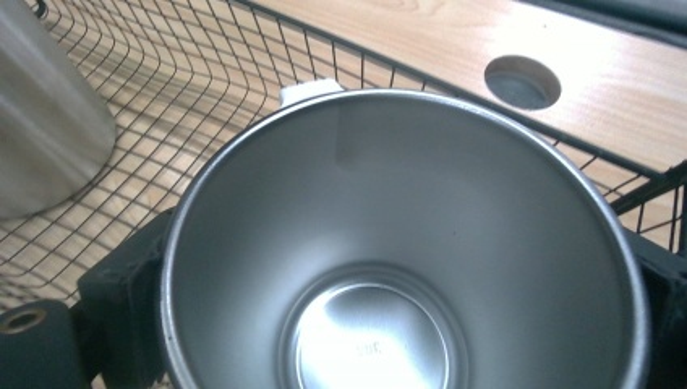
Please tell me whether the spot at pixel <413, 286> or the spot at pixel <130, 149> is farther from the camera.
Answer: the spot at pixel <130, 149>
How much distance separates the camera from the spot at pixel <401, 242>?
Answer: 0.105 metres
I need the actual distance from the spot at pixel <331, 331> to the spot at pixel <381, 222>, not the on-screen one.
Answer: 0.037 metres
quick check: the spot at pixel <109, 203> or the spot at pixel <381, 222> closer to cam?
Answer: the spot at pixel <381, 222>
